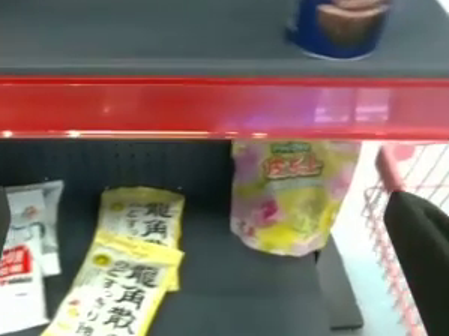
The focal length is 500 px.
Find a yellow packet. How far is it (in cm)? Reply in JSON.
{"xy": [128, 276], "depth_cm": 69.3}
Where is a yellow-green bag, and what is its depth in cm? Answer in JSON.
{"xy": [293, 191], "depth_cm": 68.8}
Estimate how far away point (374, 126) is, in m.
0.335
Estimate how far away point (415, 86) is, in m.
0.322
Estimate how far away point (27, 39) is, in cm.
35.3
